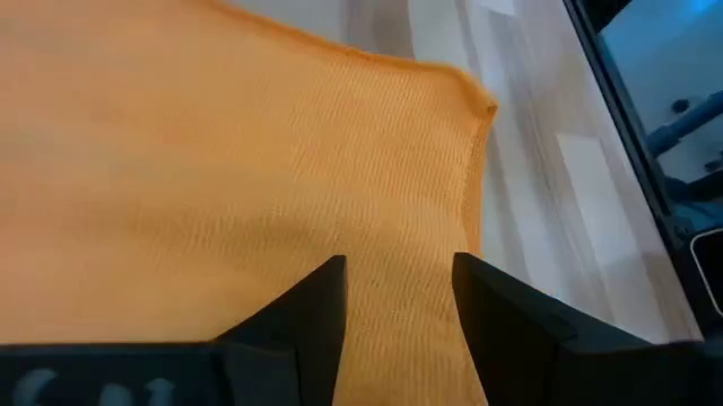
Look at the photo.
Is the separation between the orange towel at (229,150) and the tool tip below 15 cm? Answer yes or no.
Yes.
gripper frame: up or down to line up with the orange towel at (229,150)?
Up.
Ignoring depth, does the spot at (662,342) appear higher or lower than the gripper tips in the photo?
Lower.
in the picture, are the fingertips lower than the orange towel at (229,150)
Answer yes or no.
Yes.
